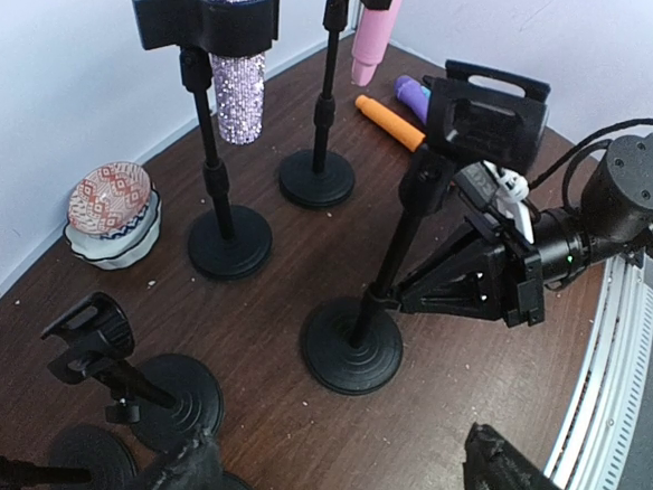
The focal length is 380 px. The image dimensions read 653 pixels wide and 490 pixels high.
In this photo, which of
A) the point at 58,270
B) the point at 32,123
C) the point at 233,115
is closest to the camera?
the point at 233,115

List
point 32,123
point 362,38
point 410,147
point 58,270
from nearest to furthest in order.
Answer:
1. point 362,38
2. point 32,123
3. point 58,270
4. point 410,147

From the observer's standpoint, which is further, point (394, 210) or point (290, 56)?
point (290, 56)

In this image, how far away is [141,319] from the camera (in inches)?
16.16

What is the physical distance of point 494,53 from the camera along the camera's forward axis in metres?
0.726

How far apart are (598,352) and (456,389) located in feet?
0.793

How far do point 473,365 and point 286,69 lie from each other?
63.2cm

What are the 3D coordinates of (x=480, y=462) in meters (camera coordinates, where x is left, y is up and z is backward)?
(-0.038, -0.055, -0.079)

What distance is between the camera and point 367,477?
1.109ft

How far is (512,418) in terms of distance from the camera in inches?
14.83

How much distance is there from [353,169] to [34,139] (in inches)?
18.23

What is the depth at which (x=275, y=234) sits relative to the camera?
0.490m

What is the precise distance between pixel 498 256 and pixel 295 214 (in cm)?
31.3

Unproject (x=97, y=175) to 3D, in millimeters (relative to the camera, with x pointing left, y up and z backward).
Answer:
(313, 96, -446)

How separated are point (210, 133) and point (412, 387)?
335 mm

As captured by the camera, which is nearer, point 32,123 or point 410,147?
point 32,123

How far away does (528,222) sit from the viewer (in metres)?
0.243

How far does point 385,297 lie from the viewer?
28.9 cm

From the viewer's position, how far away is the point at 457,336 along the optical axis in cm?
43.1

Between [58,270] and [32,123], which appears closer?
[32,123]

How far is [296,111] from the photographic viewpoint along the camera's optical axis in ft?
2.076

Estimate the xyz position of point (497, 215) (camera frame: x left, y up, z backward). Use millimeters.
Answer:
(-122, 22, -250)

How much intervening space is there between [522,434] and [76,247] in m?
0.593
